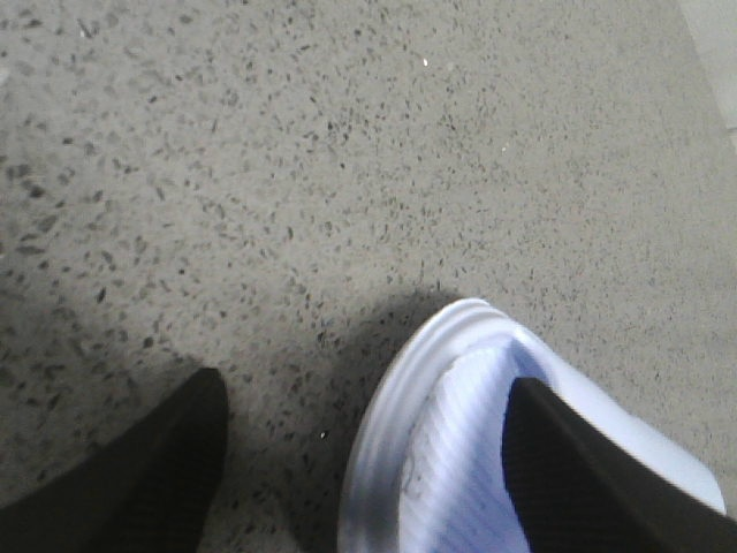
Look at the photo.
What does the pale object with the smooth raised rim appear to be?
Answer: It appears to be a slipper.
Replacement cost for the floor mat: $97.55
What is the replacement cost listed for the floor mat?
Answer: $97.55
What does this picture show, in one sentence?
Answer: It shows a close view of a pale, slipper-like object on a speckled grey floor, with dark gripper fingers at the bottom.
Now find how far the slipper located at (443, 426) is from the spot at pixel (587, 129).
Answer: About 0.187 meters
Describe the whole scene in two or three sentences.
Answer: A pale, bluish-white object that looks like a slipper, with a raised rim, rests on a grey speckled floor at the lower right. Two dark, blurry gripper fingers reach in from the bottom edge, one of them overlapping the pale object. The rest of the view is mostly bare floor.
